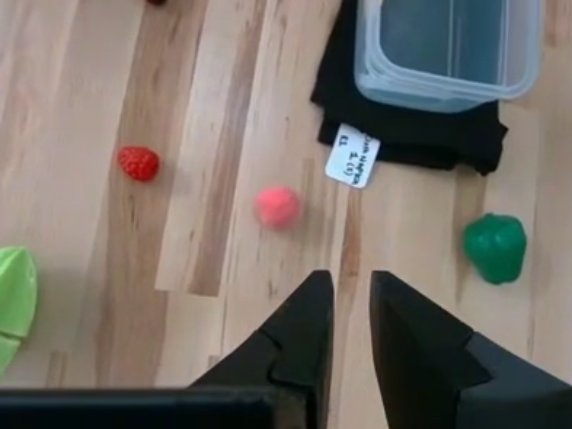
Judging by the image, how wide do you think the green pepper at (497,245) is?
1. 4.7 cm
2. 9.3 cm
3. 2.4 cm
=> 1
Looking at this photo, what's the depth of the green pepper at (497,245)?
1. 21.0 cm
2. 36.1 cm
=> 2
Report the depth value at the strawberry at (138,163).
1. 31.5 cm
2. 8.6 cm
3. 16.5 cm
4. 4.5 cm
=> 1
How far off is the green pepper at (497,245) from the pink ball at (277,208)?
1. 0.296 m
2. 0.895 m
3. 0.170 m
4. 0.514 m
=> 3
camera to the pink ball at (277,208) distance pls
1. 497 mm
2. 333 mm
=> 2
